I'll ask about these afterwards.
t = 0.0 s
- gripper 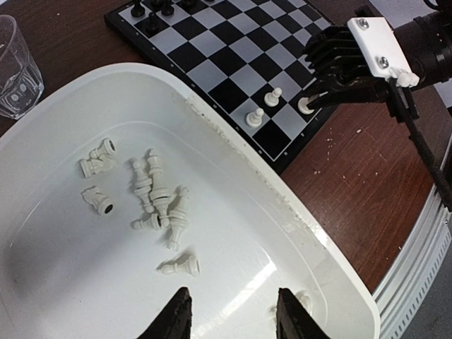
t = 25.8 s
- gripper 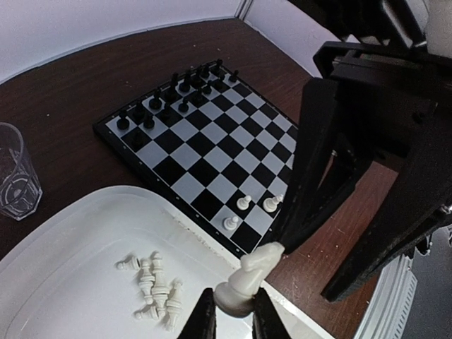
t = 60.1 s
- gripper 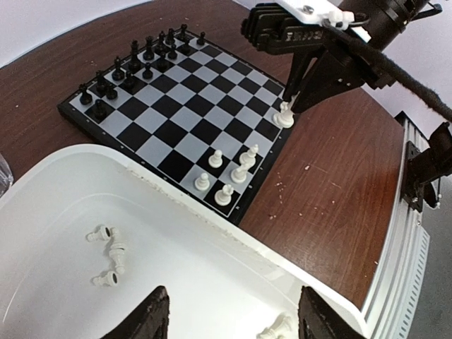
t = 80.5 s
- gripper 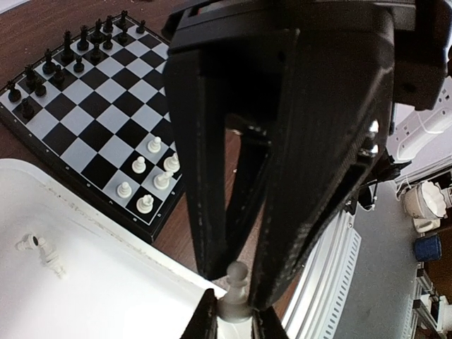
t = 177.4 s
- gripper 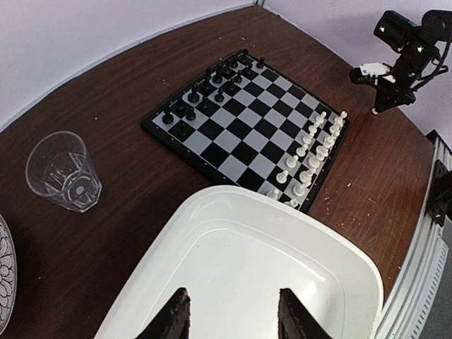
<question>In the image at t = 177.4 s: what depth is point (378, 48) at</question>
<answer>about 524mm</answer>
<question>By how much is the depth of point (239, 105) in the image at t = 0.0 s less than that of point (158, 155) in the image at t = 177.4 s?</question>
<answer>106mm</answer>
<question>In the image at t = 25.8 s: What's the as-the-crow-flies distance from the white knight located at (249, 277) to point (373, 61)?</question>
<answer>about 102mm</answer>
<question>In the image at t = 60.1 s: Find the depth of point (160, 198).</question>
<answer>about 185mm</answer>
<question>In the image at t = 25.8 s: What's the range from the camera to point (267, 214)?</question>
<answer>about 313mm</answer>
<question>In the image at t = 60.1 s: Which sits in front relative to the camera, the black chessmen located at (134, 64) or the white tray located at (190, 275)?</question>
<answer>the white tray</answer>
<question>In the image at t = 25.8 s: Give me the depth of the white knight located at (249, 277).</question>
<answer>about 83mm</answer>
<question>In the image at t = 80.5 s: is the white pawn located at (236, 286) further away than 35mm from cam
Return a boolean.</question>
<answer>true</answer>
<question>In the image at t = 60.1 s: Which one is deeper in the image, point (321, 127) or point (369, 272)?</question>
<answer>point (321, 127)</answer>
